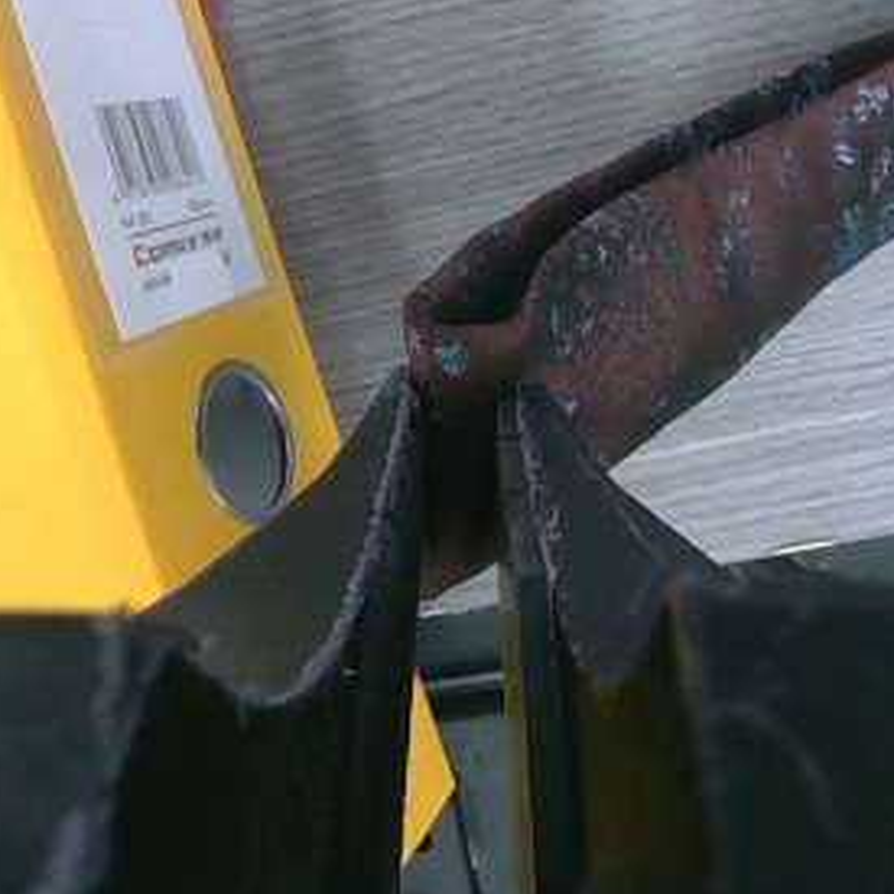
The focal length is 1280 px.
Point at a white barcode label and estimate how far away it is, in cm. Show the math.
Location: (151, 151)
Endpoints: (138, 102), (163, 193)
Size in the image = √((163 - 138)² + (193 - 102)²) = 94 px
Actual size ≈ 1.6 cm
Depth = focal length · actual size / size in the image = 1280 · 1.6 / 94 = 21.8 cm
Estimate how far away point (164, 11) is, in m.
0.24
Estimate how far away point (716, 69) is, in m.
0.28
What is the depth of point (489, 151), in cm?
28.7
